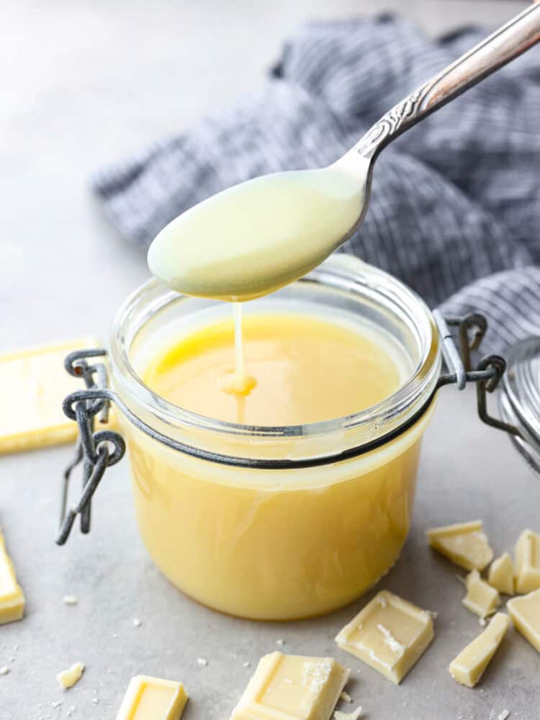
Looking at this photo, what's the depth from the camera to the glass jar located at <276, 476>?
Maybe 362 mm.

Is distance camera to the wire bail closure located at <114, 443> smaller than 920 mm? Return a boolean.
true

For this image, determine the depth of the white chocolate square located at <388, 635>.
Close to 390 mm.

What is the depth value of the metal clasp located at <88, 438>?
The depth is 375 mm.

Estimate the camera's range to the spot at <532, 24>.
Depth: 366 mm.

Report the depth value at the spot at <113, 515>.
I'd estimate 444 mm.

